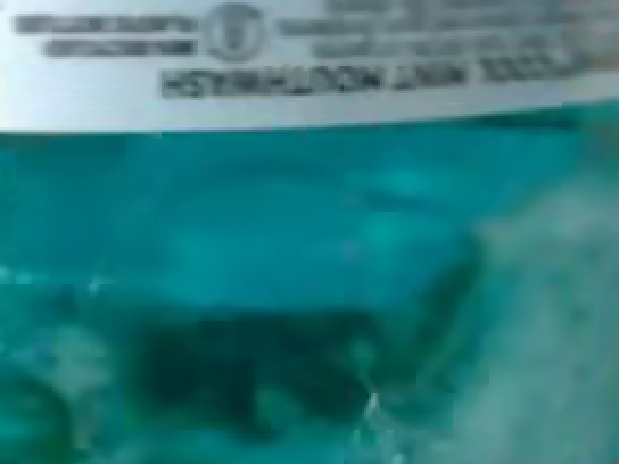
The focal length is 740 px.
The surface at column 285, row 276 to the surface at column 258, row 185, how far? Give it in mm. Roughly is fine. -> 6
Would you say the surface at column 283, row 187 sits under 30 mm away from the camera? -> no
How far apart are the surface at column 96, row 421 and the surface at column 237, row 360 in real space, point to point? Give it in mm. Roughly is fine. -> 11
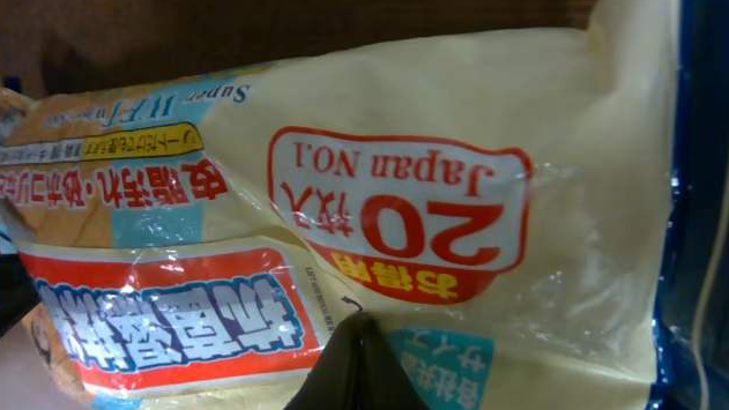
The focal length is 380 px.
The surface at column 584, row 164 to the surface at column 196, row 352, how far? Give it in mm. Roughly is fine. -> 98
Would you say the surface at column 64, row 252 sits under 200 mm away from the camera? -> yes
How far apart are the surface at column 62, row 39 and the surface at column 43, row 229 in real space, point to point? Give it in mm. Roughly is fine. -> 83
